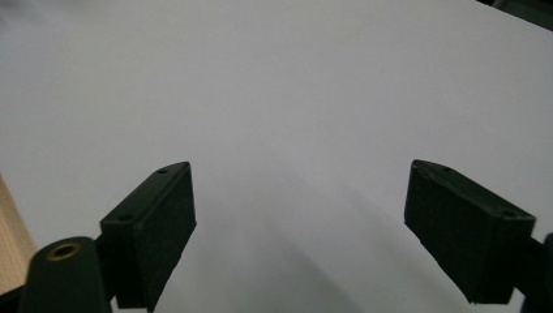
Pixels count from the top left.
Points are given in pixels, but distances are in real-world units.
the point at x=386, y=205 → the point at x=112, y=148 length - 0.16 meters
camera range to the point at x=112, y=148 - 0.16 meters
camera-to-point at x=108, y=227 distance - 0.06 meters
